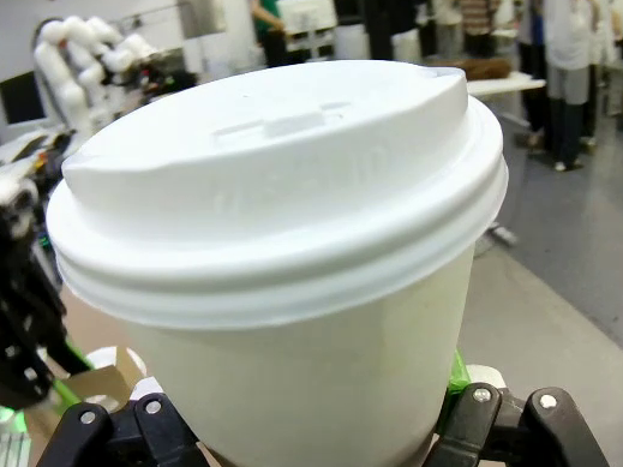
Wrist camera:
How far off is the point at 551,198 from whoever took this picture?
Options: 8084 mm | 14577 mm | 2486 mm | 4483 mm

2486 mm

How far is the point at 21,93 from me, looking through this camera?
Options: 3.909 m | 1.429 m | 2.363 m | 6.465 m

2.363 m

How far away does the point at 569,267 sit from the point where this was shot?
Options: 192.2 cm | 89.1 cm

192.2 cm

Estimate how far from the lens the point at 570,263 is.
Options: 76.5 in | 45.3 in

76.5 in

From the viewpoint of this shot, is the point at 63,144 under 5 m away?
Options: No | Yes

Yes

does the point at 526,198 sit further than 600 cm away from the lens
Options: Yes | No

No

